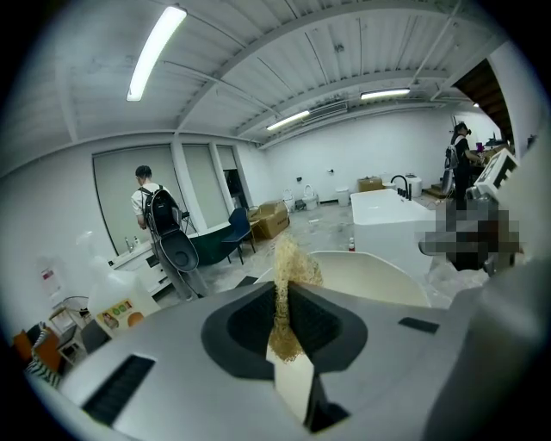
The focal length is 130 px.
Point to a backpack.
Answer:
[155, 211]

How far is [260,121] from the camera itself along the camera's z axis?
110.37 inches

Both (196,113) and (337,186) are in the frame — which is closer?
(196,113)

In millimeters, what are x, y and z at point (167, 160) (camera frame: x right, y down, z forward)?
(-2310, -1226, 2092)

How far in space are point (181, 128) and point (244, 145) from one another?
2163 millimetres

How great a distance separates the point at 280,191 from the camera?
483.7cm

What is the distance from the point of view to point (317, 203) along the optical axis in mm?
4350

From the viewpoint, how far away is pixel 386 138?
8.907ft

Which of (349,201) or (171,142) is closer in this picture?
(171,142)

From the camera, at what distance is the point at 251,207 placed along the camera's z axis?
3.930m

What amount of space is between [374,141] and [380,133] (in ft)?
1.005

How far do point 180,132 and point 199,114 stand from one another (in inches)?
21.64

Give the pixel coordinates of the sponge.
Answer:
(290,268)

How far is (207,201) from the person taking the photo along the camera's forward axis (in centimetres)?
284.3

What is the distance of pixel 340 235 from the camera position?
208.4 cm

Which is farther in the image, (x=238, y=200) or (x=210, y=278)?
(x=238, y=200)

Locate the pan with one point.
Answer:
(373, 275)

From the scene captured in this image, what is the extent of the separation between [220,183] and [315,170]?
2.935 m

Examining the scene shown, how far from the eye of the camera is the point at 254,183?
13.317ft

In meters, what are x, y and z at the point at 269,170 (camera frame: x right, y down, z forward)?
(-0.323, -1.884, 4.784)
